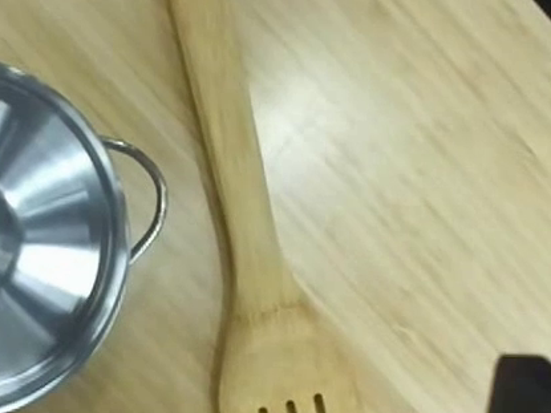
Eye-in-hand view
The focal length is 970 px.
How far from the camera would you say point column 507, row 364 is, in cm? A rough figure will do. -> Roughly 16 centimeters.
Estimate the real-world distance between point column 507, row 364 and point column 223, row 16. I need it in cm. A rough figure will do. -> It comes to 25 centimeters.
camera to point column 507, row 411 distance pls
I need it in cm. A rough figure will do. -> Approximately 17 centimeters.
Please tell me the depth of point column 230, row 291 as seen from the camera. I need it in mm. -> Roughly 404 millimeters from the viewpoint.
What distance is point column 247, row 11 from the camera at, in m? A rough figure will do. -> Approximately 0.40 meters.
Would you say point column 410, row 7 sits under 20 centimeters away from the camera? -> no
